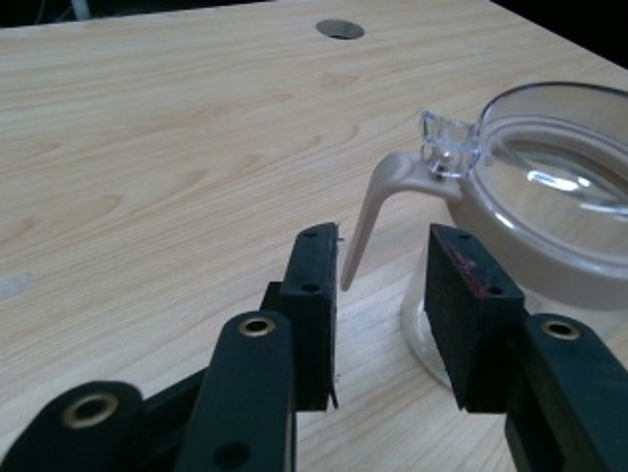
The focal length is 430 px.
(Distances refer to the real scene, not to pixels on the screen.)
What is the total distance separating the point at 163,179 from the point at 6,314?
4.08 inches

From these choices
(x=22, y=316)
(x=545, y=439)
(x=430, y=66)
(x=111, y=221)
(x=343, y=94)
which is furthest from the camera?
(x=430, y=66)

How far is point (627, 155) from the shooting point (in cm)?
14.9

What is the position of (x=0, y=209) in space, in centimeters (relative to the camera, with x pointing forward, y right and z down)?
(23.3, -16.3, -1.4)

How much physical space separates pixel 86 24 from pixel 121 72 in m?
0.090

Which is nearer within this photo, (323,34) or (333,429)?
(333,429)

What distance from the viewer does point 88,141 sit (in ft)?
0.908

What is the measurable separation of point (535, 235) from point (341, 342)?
0.104 meters

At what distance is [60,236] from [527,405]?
22.6 cm

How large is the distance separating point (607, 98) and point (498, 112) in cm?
4.3

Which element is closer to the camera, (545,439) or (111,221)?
(545,439)

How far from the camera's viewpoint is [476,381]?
0.078m

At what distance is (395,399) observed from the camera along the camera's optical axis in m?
0.179

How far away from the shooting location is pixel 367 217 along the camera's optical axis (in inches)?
6.16

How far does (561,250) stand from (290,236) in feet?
0.479

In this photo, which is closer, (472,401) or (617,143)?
(472,401)

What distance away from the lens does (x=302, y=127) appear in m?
0.307

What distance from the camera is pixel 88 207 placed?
239 mm

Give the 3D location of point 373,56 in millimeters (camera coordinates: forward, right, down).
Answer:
(397, 56, -167)

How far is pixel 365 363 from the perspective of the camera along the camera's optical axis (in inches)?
7.44

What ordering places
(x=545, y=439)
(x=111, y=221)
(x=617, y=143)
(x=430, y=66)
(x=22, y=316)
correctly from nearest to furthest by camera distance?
(x=545, y=439), (x=617, y=143), (x=22, y=316), (x=111, y=221), (x=430, y=66)

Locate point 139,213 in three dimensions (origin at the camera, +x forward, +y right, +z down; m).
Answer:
(0.239, -0.094, -0.012)

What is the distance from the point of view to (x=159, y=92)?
323 millimetres
